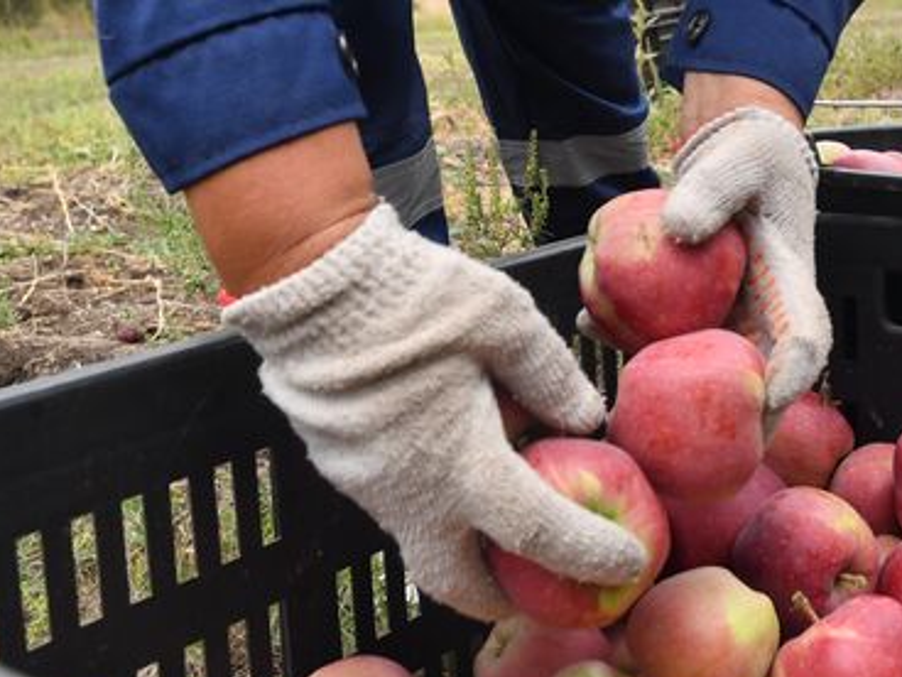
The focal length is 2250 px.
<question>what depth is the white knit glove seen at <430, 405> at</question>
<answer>Approximately 100.7 centimeters.</answer>
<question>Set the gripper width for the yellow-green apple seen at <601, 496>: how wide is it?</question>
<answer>Approximately 8.2 centimeters.</answer>
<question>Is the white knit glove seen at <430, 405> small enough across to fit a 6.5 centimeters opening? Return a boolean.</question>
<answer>False</answer>
